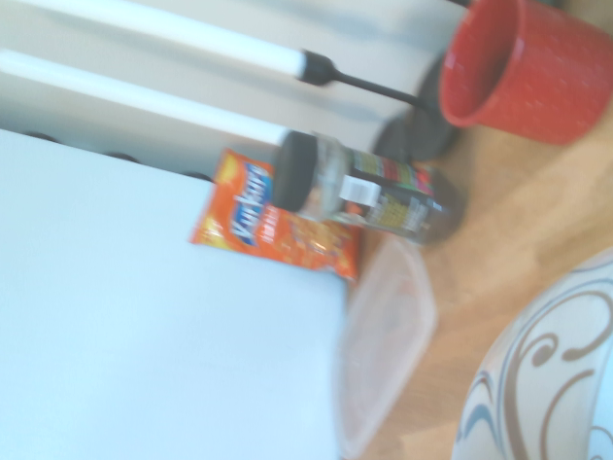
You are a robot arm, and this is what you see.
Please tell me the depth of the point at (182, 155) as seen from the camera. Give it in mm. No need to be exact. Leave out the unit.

804

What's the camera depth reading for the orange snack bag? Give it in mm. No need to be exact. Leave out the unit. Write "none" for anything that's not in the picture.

712

